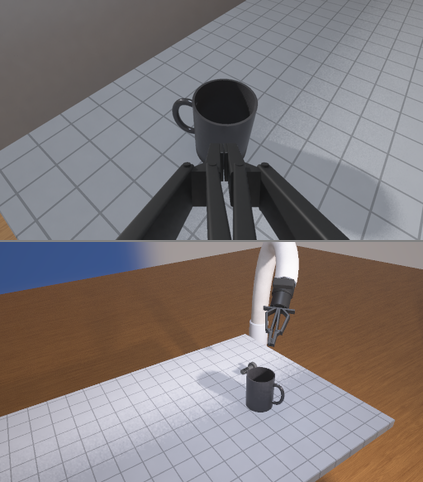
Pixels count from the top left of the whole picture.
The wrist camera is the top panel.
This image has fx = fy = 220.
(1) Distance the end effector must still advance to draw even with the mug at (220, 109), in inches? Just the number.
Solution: 7.1
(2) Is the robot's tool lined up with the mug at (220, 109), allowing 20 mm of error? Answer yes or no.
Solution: yes
